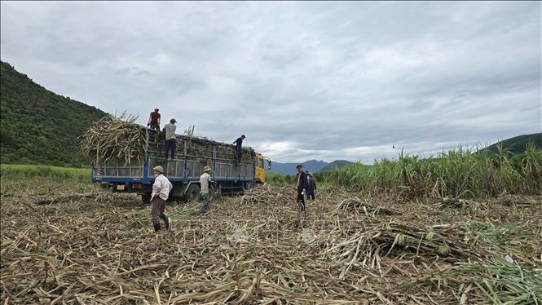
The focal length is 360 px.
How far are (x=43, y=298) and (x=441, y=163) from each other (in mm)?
11702

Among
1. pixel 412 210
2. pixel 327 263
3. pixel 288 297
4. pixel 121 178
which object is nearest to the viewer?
pixel 288 297

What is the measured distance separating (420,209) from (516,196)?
149 inches

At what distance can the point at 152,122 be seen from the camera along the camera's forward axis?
39.1 ft

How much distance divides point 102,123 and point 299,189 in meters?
7.06

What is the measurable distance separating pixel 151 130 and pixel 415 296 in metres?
9.86

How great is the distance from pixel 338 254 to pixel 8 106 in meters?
50.3

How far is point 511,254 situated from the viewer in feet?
15.1

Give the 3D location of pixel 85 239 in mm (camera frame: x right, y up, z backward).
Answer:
(-3032, -1422, -5844)

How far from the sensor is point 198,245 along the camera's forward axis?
5391 mm

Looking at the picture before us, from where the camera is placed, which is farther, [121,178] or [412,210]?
[121,178]

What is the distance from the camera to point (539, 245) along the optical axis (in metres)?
5.09

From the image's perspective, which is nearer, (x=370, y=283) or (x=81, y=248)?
(x=370, y=283)

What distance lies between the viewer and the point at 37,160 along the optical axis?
3491 cm

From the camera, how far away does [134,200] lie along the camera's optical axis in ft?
48.3

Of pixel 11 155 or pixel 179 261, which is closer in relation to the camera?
pixel 179 261

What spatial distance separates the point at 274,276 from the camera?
13.3ft

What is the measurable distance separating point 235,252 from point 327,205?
5.65m

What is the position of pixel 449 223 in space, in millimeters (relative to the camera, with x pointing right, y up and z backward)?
(3054, -1220, -6102)

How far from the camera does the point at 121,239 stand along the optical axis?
615 cm

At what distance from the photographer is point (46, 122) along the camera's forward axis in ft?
138

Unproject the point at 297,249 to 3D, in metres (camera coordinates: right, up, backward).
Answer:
(0.38, -1.40, -5.14)

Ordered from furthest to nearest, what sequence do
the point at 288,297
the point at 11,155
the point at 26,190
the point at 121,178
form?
the point at 11,155, the point at 26,190, the point at 121,178, the point at 288,297
